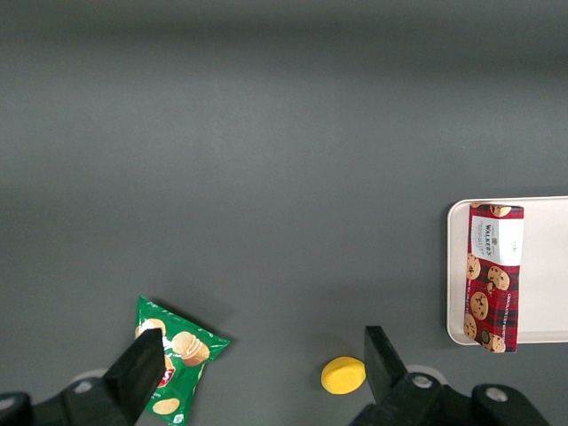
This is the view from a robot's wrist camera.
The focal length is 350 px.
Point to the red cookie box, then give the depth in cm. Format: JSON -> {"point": [493, 275], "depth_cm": 55.7}
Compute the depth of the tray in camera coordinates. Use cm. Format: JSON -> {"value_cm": 61.6}
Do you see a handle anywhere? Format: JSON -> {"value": false}
